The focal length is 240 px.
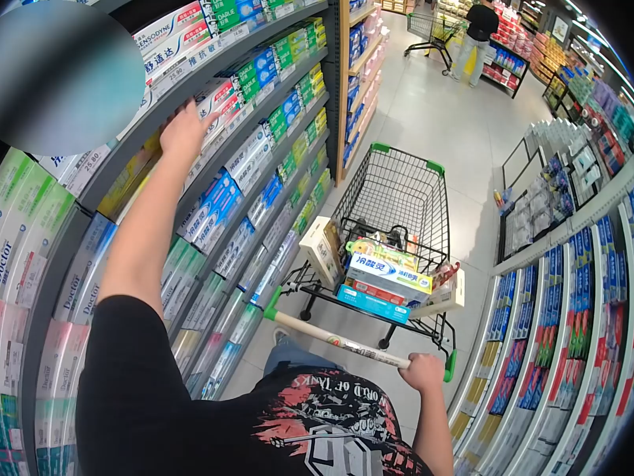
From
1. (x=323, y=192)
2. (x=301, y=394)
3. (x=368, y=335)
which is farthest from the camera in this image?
(x=323, y=192)

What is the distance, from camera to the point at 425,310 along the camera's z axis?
0.694 meters

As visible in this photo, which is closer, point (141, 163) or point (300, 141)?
point (141, 163)

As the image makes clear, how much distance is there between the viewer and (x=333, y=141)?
1.329 m

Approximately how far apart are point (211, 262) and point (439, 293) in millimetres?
714

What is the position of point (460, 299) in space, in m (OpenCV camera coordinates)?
(0.401, 0.165, 0.578)

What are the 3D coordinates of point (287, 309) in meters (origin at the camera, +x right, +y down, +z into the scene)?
(-0.165, 0.405, 1.331)

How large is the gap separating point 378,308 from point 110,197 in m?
0.702

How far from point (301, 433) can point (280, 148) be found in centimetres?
86.6

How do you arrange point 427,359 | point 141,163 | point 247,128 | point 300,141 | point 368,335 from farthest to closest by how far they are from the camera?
point 368,335 > point 300,141 > point 247,128 > point 427,359 > point 141,163

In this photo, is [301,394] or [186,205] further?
[186,205]

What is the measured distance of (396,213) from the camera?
3.821 ft

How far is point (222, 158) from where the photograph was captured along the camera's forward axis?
588 millimetres

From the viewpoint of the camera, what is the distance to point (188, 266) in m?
0.622

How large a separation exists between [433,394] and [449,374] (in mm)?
111

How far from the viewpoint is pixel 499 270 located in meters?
1.332

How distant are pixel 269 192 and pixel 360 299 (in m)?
0.567

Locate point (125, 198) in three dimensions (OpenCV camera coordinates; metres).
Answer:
(-0.389, -0.087, 0.381)

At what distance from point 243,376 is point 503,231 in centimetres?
205.7

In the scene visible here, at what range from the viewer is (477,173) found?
1.854m

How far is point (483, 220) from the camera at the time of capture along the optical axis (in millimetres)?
1577

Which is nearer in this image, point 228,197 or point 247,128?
point 247,128

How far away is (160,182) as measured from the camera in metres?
0.297
